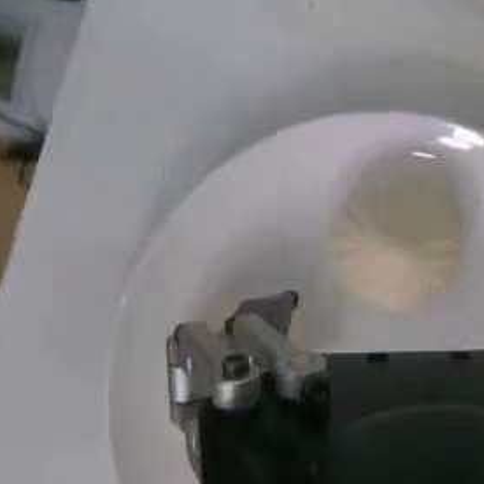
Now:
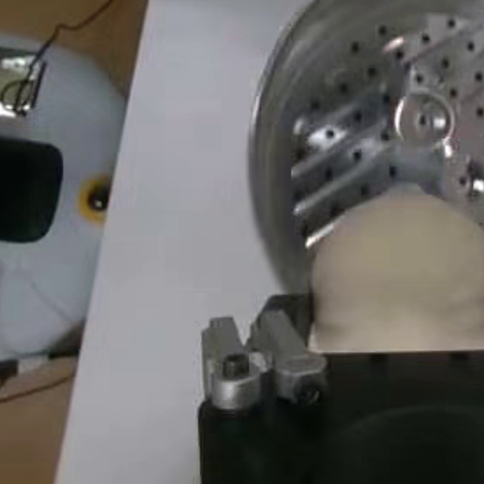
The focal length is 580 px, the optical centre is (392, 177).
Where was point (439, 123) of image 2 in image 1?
out of view
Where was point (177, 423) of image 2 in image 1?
[218, 69]
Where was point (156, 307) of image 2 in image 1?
out of view
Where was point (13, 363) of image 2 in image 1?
[43, 137]
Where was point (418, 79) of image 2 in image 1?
out of view
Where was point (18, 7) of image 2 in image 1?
out of view
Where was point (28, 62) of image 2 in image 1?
out of view
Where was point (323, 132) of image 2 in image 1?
out of view
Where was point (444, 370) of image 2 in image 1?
on the gripper
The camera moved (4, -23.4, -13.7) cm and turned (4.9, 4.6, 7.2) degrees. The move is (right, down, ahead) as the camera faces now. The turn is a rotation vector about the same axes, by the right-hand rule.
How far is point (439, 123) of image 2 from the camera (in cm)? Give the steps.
Match in image 1: out of view, so can't triangulate
Estimated depth ~ 42.8 cm
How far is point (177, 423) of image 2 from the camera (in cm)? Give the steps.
Match in image 1: (218, 69)
Lens distortion: small
Corrected for the turn = (218, 69) rotated by (-4.9, -4.6, -7.2) degrees = (159, 143)
Shift in y = 143 - 423 = -280 px
Pixels from centre = 143 - 177 = -34 px
Depth = (focal length * move down - pixels from centre * move ahead) / shift = (580 * (-23.4) - (-34) * (-13.7)) / (-280) = (-13572 - 465.8) / (-280) = -14037.8 / (-280) = 50.1 cm
